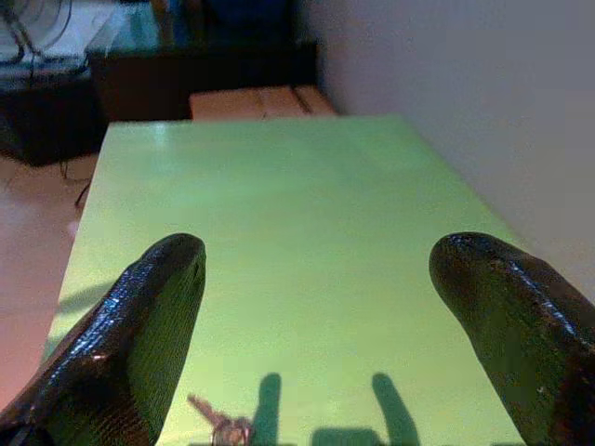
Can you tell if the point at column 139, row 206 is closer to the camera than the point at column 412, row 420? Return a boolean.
false
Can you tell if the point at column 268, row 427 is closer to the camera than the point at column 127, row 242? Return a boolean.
true
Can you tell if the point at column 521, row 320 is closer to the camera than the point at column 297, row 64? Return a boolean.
true
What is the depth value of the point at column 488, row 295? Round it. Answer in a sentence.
I'd say 8 centimetres.
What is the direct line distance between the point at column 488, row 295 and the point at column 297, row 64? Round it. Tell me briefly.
92 centimetres
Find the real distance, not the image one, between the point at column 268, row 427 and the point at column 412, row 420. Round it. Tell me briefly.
Approximately 9 centimetres.
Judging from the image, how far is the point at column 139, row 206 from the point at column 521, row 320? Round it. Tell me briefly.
Close to 39 centimetres.
